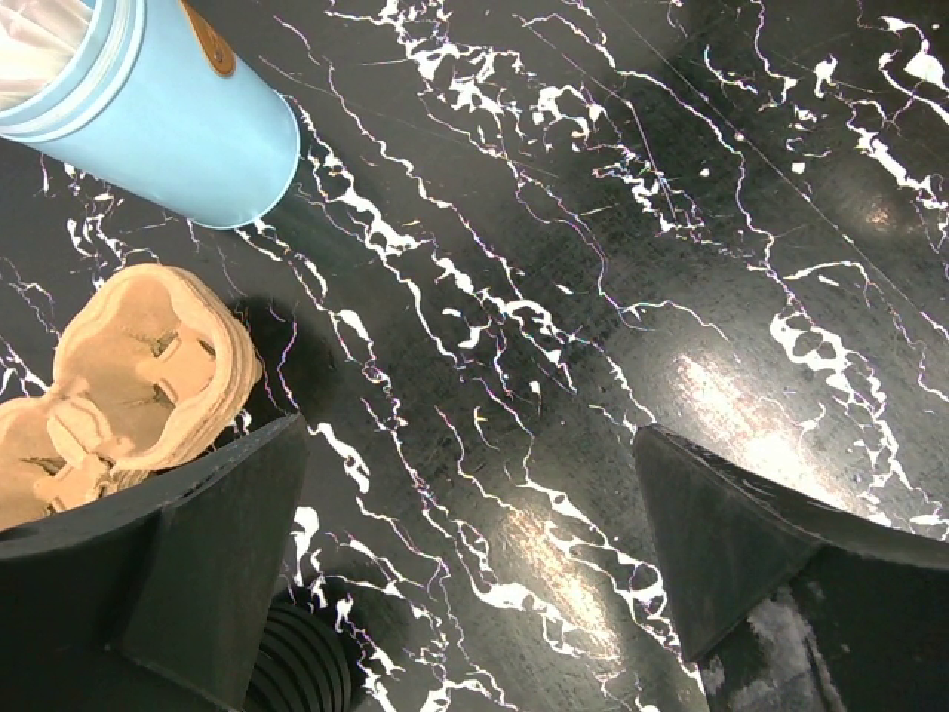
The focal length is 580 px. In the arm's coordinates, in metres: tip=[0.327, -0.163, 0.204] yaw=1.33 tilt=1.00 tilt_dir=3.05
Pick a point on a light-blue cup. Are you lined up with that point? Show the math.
Light-blue cup: pixel (146, 110)
Going straight down, the gripper lands at: (544, 432)
Offset right in the picture ≈ -0.176 m
Offset up in the picture ≈ 0.151 m
Picture right, in the arm's axes = (cos(yaw), sin(yaw)) = (cos(1.33), sin(1.33)) = (0.238, 0.971)
Picture up, in the arm's axes = (-sin(yaw), cos(yaw)) = (-0.971, 0.238)
Move = offset right × picture right + offset up × picture up = -0.176 × (0.238, 0.971) + 0.151 × (-0.971, 0.238) = (-0.189, -0.135) m
Goal = tip + move = (0.327, -0.163) + (-0.189, -0.135) = (0.138, -0.298) m
Length of the move = √((-0.189)² + (-0.135)²) = 0.232 m
Lined up (within 0.02 m)? 0.232 ≥ 0.02, so no
